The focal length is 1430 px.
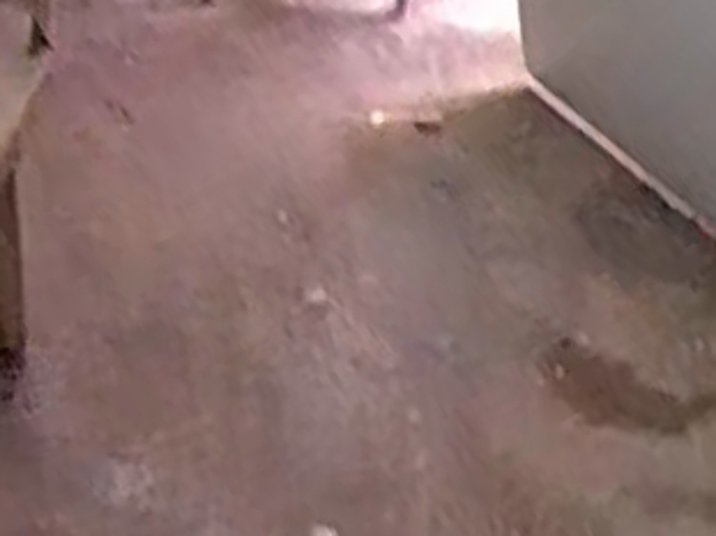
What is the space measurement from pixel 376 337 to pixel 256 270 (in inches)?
7.97

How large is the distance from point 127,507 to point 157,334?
14.44 inches

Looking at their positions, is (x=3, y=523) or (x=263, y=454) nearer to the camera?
(x=3, y=523)

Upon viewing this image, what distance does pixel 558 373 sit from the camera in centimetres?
166.1

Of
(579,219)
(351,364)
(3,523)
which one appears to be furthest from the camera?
(579,219)

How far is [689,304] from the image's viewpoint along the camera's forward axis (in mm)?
1933

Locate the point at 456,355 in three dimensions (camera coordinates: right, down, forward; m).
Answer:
(0.116, 0.103, 1.692)

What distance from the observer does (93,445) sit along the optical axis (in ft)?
4.632

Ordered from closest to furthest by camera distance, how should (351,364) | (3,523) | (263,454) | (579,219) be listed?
(3,523)
(263,454)
(351,364)
(579,219)

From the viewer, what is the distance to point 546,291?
74.65 inches

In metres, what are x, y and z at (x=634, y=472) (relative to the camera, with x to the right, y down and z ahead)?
(0.289, 0.215, 1.525)

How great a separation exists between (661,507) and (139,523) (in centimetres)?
53.8

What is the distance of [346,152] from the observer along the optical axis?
6.955 ft

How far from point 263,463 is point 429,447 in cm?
18.7

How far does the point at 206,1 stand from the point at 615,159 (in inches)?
28.81

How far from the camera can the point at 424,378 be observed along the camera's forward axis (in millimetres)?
1638

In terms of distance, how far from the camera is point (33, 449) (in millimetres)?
1391

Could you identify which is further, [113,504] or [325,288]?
[325,288]

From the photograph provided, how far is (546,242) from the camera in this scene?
1975mm

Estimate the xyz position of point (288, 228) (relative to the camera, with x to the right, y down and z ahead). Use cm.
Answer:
(-9.0, -5.1, 186.4)

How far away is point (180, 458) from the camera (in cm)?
142.9

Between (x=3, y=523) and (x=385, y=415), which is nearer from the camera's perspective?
(x=3, y=523)

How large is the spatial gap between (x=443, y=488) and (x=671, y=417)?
0.951ft
